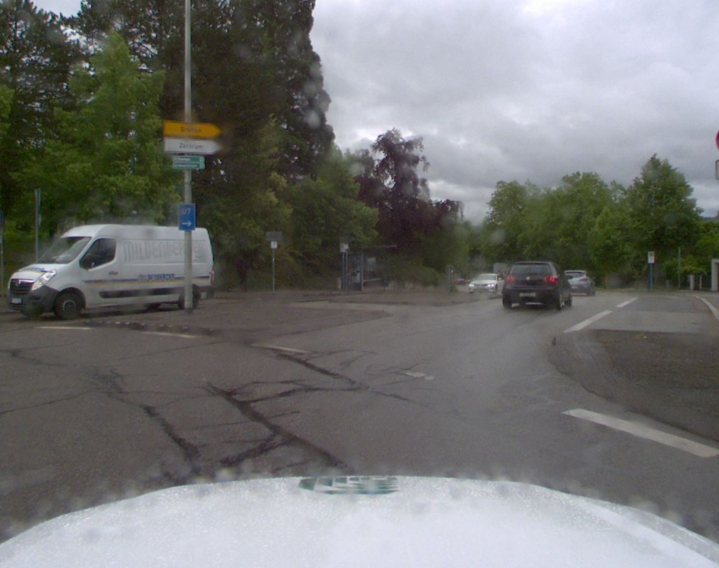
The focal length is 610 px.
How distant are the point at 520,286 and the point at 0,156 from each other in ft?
73.8

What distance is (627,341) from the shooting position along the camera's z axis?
9.42 meters

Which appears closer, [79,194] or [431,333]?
[431,333]

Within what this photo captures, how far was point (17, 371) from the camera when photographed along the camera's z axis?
8051 mm

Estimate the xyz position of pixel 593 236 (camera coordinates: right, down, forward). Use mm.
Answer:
(26455, -5495, 69879)

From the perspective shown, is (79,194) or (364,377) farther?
(79,194)

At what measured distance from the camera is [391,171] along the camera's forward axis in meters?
46.6

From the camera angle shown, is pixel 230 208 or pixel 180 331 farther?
pixel 230 208

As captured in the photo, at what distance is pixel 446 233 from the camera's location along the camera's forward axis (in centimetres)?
5592

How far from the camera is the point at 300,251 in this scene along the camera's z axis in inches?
1480

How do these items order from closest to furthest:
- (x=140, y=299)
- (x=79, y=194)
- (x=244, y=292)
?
1. (x=140, y=299)
2. (x=79, y=194)
3. (x=244, y=292)

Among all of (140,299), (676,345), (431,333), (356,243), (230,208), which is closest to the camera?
(676,345)

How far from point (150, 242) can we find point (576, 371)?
41.4ft

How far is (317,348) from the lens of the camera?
9.77 metres

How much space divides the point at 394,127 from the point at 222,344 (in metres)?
37.4

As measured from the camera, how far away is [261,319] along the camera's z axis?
1349 centimetres

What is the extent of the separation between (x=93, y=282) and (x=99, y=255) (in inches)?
33.0

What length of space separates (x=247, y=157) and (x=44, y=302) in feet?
62.3

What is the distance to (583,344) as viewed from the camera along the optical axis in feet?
29.5

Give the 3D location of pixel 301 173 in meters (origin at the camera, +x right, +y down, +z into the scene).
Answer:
(-4.43, -8.29, 45.18)

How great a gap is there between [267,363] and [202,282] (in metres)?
10.2

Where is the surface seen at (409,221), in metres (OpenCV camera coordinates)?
(3.65, -4.66, 45.19)

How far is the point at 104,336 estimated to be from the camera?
11172mm
